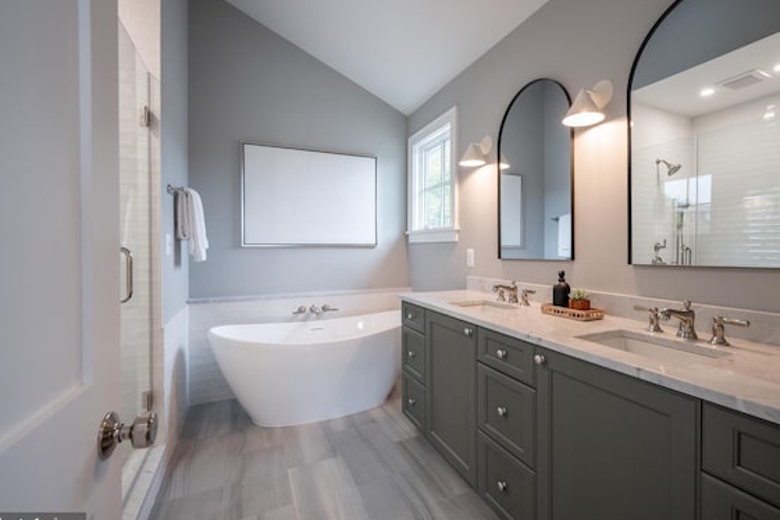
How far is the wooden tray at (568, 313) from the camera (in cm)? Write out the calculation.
Endpoints: (540, 310), (604, 316)
Real span ≈ 29.4 cm
Span in the image = √((604 - 540)² + (316 - 310)²) = 64 px
Focal length ≈ 370 px
Depth = focal length · real span / span in the image = 370 · 29.4 / 64 = 170.0 cm
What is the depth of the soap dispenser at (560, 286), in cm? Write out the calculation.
Endpoints: (563, 270), (559, 306)
Real span ≈ 18.5 cm
Span in the image = √((563 - 559)² + (306 - 270)²) = 36 px
Depth = focal length · real span / span in the image = 370 · 18.5 / 36 = 190.1 cm
